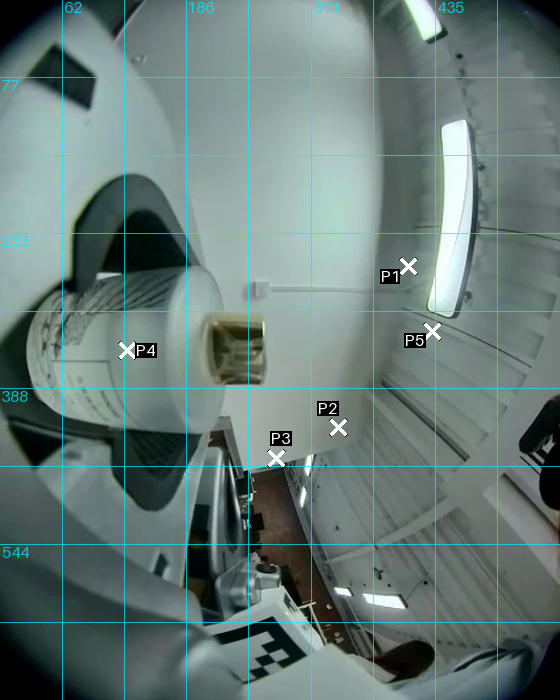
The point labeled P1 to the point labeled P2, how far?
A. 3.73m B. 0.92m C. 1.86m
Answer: C. 1.86m
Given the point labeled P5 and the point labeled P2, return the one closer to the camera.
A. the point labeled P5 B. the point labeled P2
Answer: A. the point labeled P5
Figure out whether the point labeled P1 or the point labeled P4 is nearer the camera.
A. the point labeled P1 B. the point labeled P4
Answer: B. the point labeled P4
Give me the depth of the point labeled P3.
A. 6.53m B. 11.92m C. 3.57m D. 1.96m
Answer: D. 1.96m
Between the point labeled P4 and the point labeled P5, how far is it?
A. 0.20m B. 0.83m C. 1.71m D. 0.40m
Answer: C. 1.71m
